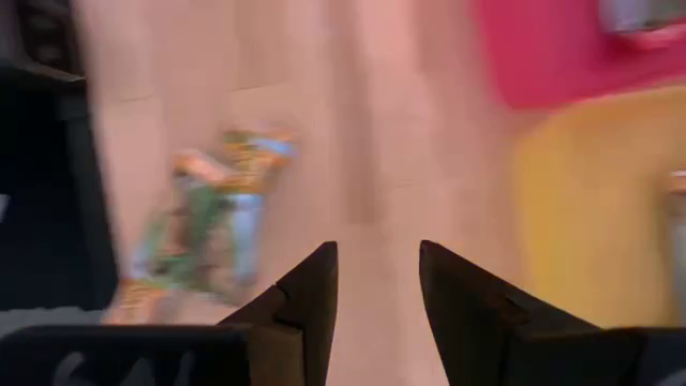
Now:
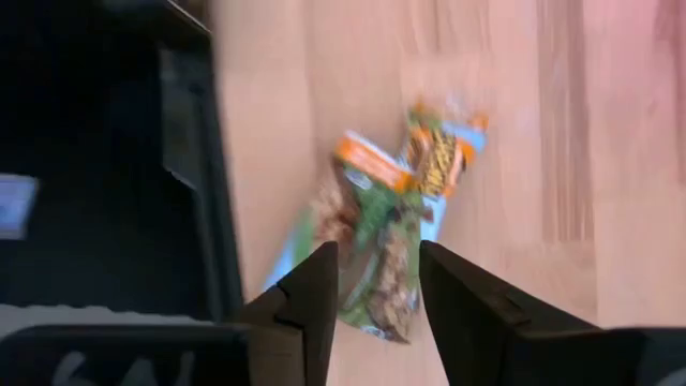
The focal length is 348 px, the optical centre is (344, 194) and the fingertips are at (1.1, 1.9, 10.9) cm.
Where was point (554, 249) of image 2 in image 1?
[355, 230]
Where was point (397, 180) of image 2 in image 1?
[221, 181]
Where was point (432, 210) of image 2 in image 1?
[245, 202]
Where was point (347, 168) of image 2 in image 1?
[188, 175]
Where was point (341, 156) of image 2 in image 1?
[184, 165]
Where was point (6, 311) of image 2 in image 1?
out of view
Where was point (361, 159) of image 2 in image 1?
[198, 167]
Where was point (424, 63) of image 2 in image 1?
[244, 94]
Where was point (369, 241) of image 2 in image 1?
[204, 228]
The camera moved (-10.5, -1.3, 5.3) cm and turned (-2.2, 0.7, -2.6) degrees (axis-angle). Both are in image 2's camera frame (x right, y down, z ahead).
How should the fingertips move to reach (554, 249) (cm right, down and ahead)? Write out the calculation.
Same point in image 1: (355, 230)
Lens distortion: small
Corrected for the turn = (355, 230) rotated by (2.2, -0.7, 2.6) degrees = (349, 217)
Parallax in x = 349 - 554 = -205 px
Pixels from centre = 349 - 344 = 5 px
Depth = (focal length * move right - pixels from centre * move ahead) / parallax = (348 * (-10.5) - 5 * 5.3) / (-205) = (-3654 - 26.5) / (-205) = -3680.5 / (-205) = 18.0 cm
Right of the camera = (x - centre x) * depth / focal length = (554 - 344) * 18.0 / 348 = 10.9 cm
Down from the camera = (y - centre y) * depth / focal length = (249 - 194) * 18.0 / 348 = 2.8 cm
From the fingertips = (right, down, depth) - fingertips = (10.9, 2.8, 18.0) - (1.1, 1.9, 10.9) = (9.8, 0.9, 7.1) cm
Is that point where the fingertips would close? no
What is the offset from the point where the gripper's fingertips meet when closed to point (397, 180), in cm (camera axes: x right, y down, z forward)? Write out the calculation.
Same point in image 1: (221, 181)
Lens distortion: small
Corrected for the turn = (221, 181) rotated by (2.2, -0.7, 2.6) degrees = (217, 162)
Parallax in x = 217 - 397 = -180 px
Pixels from centre = 217 - 344 = -127 px
Depth = (focal length * move right - pixels from centre * move ahead) / parallax = (348 * (-10.5) - (-127) * 5.3) / (-180) = (-3654 - (-673.1)) / (-180) = -2980.9 / (-180) = 16.6 cm
Right of the camera = (x - centre x) * depth / focal length = (397 - 344) * 16.6 / 348 = 2.5 cm
Down from the camera = (y - centre y) * depth / focal length = (180 - 194) * 16.6 / 348 = -0.7 cm
From the fingertips = (right, down, depth) - fingertips = (2.5, -0.7, 16.6) - (1.1, 1.9, 10.9) = (1.4, -2.6, 5.7) cm
Is that point where the fingertips would close? no
